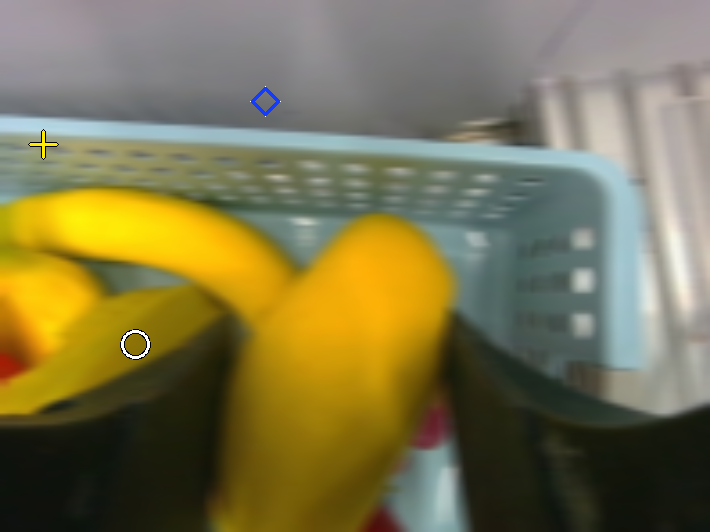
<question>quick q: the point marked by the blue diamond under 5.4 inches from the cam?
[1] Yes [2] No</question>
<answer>[2]</answer>
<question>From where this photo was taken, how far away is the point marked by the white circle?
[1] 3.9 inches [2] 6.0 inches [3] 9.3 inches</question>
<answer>[2]</answer>
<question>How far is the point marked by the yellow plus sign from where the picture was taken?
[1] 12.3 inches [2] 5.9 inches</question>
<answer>[2]</answer>
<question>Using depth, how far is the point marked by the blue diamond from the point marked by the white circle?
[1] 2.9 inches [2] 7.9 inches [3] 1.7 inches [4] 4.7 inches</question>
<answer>[4]</answer>
